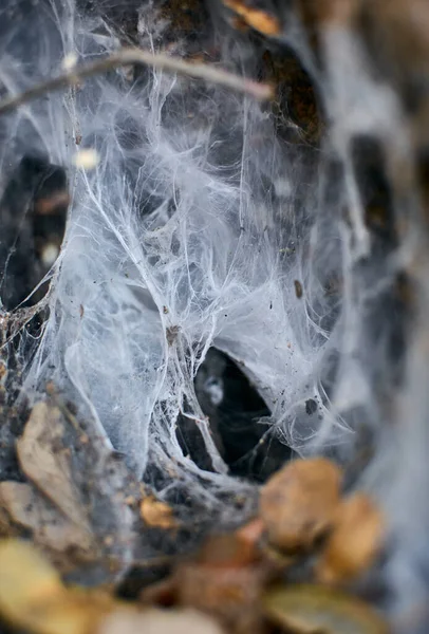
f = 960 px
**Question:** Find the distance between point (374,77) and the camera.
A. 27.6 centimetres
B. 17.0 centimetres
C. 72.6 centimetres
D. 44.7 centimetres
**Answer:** B

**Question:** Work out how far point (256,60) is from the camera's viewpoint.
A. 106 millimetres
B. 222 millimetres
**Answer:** B

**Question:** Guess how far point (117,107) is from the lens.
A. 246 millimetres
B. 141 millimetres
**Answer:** A

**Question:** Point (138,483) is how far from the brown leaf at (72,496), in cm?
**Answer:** 1.8 centimetres.

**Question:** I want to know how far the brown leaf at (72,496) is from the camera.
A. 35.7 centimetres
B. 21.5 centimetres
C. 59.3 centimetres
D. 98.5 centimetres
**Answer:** B

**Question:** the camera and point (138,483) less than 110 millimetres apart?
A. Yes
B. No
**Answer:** B

